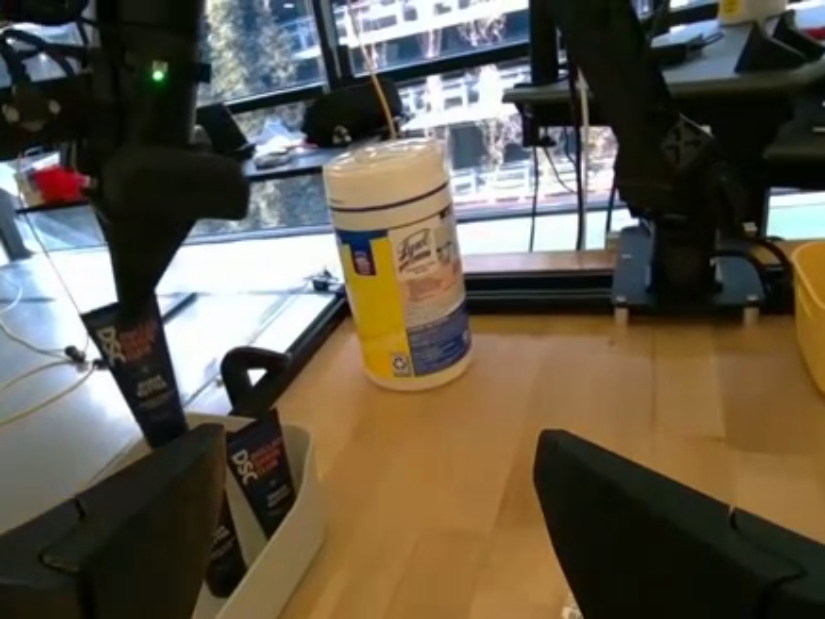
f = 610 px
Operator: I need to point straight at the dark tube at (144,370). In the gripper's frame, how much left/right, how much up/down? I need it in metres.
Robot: left: 0.121 / down: 0.088
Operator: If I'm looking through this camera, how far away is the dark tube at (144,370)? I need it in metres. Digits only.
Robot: 0.378
